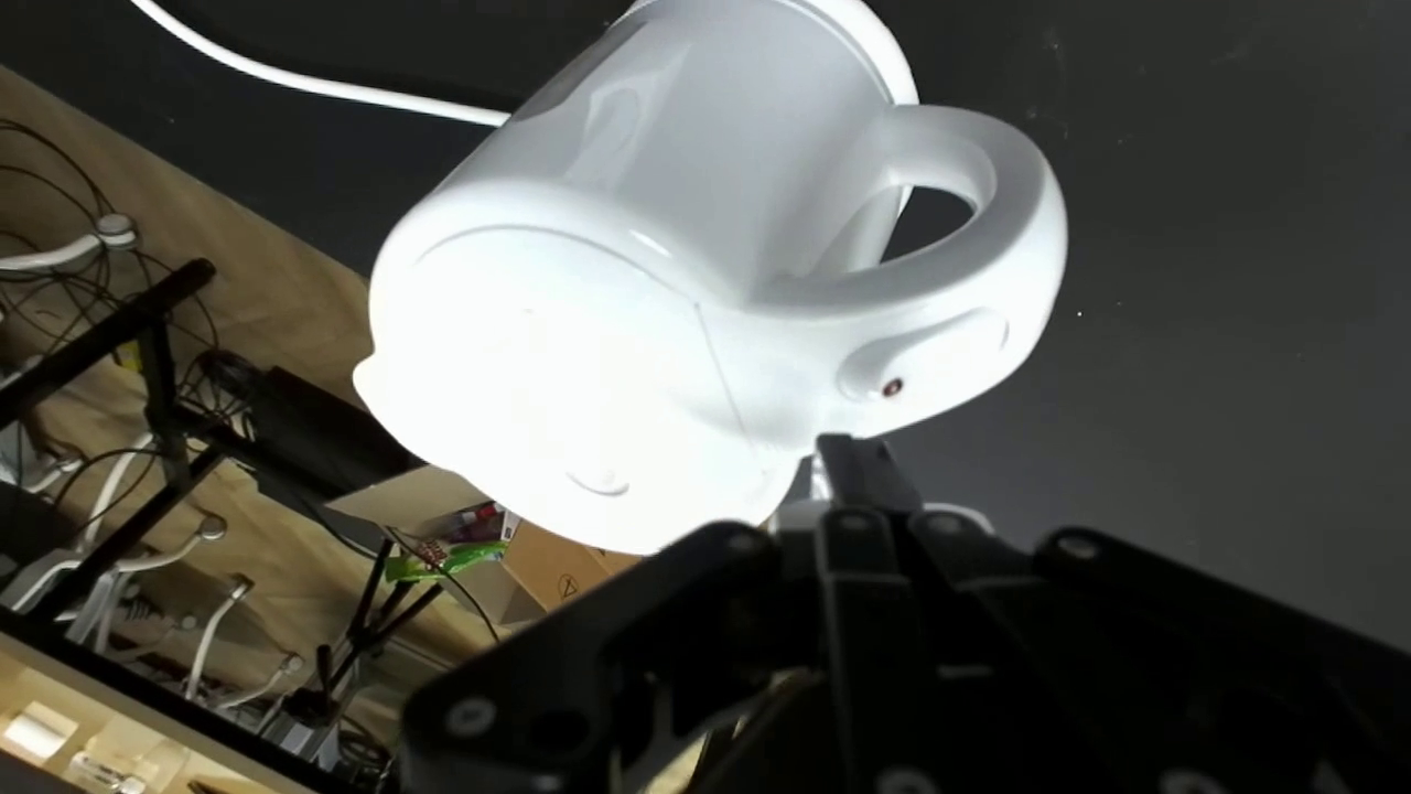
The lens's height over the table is 311 mm.
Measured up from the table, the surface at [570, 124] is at 139 mm.
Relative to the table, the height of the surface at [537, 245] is 174 mm.
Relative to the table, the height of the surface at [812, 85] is 66 mm.
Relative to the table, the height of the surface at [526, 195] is 169 mm.
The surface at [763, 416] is 177 mm above the table.
